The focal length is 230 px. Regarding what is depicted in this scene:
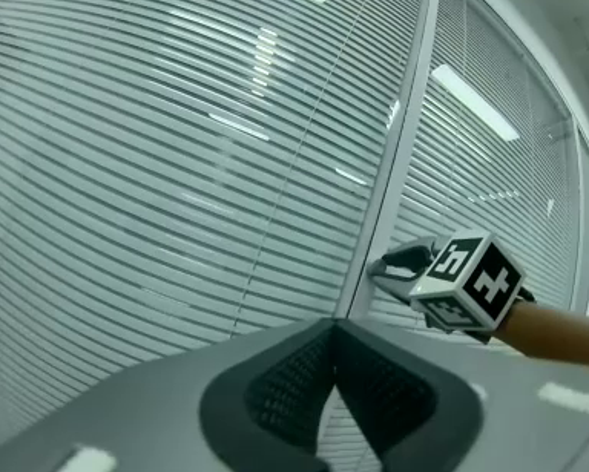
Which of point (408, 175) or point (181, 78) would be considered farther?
point (408, 175)

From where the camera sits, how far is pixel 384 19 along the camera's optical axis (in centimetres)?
36.7

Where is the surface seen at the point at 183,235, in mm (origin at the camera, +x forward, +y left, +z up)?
(321, 157, -1)

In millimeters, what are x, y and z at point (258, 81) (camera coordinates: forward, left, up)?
(330, 66, 246)

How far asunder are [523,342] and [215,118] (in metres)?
0.468

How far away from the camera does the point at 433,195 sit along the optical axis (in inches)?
15.67

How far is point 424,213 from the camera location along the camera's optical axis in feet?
1.291

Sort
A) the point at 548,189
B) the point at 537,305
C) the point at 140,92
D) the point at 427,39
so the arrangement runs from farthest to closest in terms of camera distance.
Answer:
the point at 548,189 > the point at 427,39 > the point at 140,92 > the point at 537,305

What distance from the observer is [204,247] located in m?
0.329

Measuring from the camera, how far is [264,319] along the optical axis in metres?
0.350

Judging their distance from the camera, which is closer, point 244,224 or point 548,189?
point 244,224

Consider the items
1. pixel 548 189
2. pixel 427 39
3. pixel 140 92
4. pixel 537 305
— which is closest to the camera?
pixel 537 305

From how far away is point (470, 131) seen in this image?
0.420 metres

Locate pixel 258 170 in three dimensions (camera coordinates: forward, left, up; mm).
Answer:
(339, 55, 96)

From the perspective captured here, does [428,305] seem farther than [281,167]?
No

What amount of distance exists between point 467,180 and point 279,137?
418 millimetres

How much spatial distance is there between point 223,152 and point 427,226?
1.251ft

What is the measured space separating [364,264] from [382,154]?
7.77 inches

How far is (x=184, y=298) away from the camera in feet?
1.068

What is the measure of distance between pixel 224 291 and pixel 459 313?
0.971 feet

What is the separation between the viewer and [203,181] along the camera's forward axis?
0.323 m

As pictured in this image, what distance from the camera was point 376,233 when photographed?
353 mm

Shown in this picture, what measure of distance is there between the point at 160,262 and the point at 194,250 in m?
0.052
